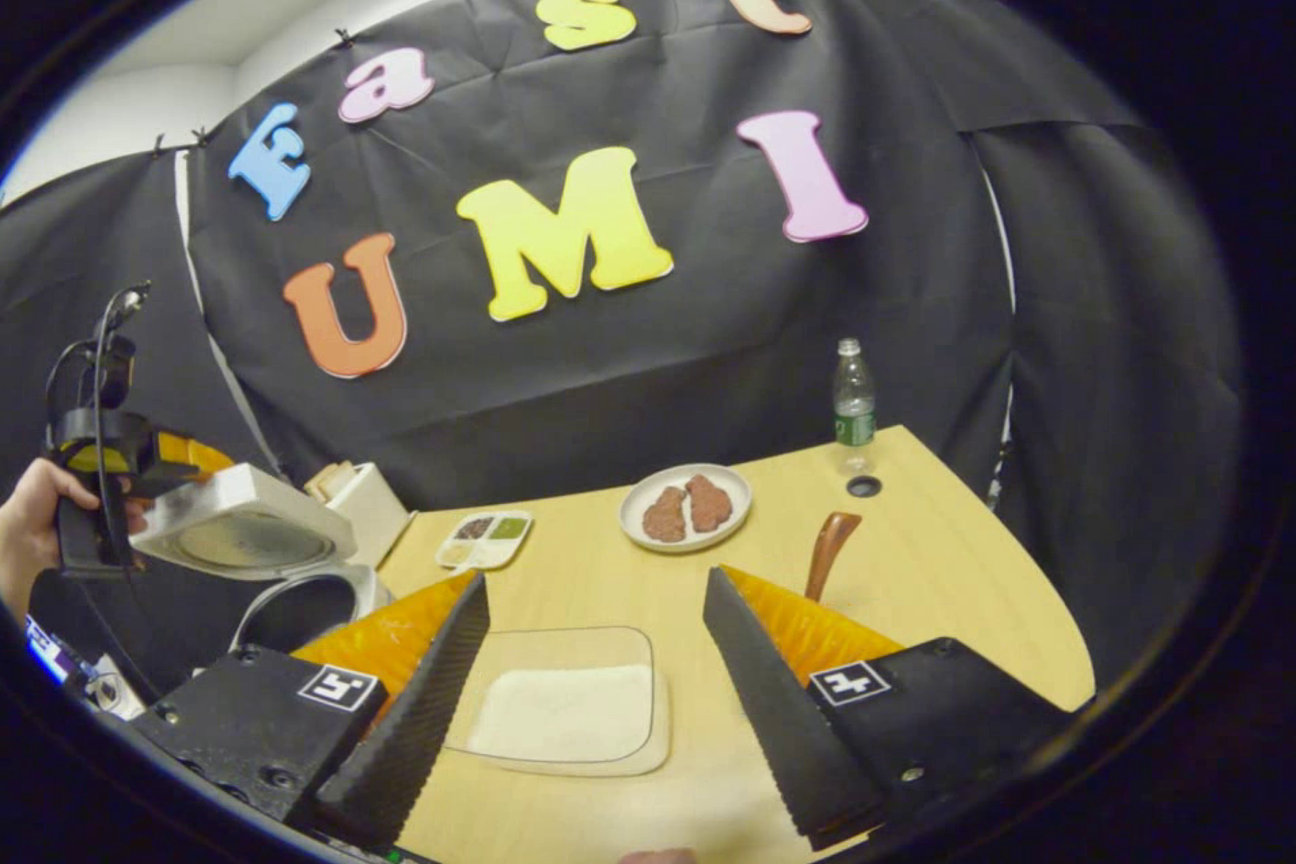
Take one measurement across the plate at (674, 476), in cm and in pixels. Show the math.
True size ≈ 19.8 cm
Opposite edges: (619, 521), (750, 495)
Size in pixels = √((750 − 619)² + (521 − 495)²) = 134 px
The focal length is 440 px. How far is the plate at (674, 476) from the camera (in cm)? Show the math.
Distance from the camera = focal length × true size ÷ size in pixels = 440 × 19.8 ÷ 134 = 65.0 cm
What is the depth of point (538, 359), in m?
0.819
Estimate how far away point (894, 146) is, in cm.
55.5
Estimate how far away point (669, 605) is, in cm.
45.8
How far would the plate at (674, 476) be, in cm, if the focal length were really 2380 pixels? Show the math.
Distance from the camera = focal length × true size ÷ size in pixels = 2380 × 19.8 ÷ 134 = 351.7 cm
